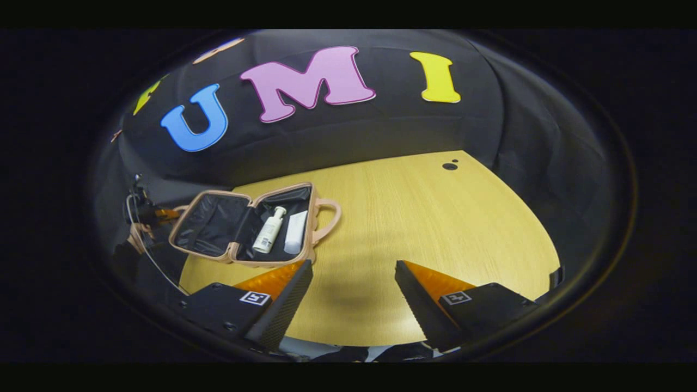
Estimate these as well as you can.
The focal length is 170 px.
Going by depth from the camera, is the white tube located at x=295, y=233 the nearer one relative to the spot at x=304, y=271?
No.
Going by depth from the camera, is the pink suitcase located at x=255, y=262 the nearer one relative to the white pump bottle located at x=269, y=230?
Yes.
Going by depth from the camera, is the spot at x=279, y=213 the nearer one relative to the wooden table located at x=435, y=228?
No.
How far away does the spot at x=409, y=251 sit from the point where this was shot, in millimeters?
Roughly 311 millimeters.
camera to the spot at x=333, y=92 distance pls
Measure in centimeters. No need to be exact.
Roughly 36 centimeters.
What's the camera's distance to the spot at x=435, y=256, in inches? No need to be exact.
Roughly 11 inches.
